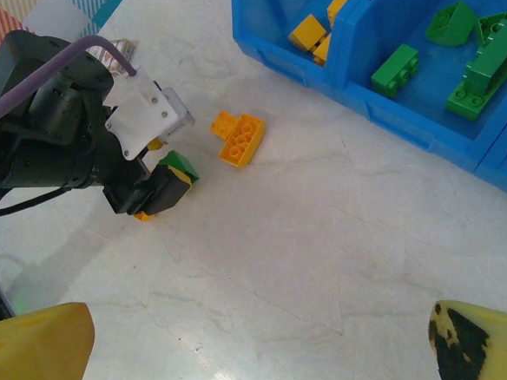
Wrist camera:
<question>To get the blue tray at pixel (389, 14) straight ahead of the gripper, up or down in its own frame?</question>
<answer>Up.</answer>
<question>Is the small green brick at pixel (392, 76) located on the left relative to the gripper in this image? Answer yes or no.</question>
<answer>No.</answer>
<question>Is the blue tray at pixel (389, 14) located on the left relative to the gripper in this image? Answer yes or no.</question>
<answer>No.</answer>
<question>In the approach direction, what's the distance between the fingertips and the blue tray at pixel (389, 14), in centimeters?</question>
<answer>29.3 cm.</answer>
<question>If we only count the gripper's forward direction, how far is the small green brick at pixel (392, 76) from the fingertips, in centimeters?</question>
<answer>29.7 cm.</answer>
